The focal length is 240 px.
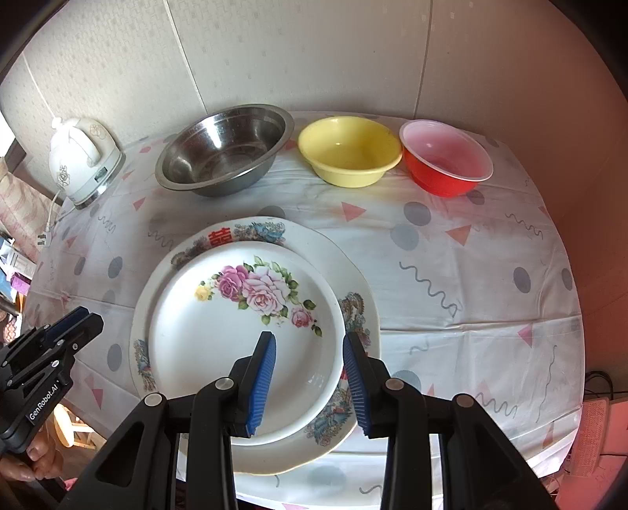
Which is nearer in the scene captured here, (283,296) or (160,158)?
(283,296)

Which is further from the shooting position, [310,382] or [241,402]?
[310,382]

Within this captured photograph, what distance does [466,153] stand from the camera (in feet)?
0.747

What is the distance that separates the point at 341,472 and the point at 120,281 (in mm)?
308

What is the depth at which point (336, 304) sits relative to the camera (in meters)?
0.165

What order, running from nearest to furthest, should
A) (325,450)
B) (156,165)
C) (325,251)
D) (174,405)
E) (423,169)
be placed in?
(174,405) → (325,450) → (325,251) → (423,169) → (156,165)

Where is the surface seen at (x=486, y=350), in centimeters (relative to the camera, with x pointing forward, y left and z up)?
(17.0, -16.3, -6.9)

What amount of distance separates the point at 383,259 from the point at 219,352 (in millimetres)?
163

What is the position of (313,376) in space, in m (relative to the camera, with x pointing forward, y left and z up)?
(0.157, -0.003, -0.070)

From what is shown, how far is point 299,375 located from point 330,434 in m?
0.049

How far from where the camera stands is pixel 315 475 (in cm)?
14.2

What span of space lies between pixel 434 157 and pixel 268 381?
0.321 meters

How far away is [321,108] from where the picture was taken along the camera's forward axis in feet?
1.179

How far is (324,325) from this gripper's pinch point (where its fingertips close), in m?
0.042

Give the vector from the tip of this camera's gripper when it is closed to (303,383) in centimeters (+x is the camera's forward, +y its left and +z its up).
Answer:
(2.8, 0.5, -4.0)

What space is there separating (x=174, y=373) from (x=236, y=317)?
7.2cm

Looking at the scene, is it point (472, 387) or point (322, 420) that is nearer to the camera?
point (322, 420)

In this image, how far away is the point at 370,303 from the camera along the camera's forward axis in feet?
0.528

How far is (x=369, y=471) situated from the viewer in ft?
0.458

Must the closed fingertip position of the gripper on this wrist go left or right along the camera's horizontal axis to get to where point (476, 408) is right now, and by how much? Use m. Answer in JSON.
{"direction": "right", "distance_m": 0.055}

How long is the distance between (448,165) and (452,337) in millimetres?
224

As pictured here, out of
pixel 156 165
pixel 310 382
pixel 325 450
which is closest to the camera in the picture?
pixel 325 450

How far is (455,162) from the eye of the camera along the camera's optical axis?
24.9 centimetres

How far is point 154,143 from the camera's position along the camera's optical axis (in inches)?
13.84

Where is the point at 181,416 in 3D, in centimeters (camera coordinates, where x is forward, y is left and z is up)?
(6.3, 4.3, -4.8)

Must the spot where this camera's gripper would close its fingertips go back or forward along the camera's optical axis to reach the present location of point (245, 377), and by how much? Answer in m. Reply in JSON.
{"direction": "back", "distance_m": 0.047}

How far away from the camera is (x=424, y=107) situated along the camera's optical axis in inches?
13.05
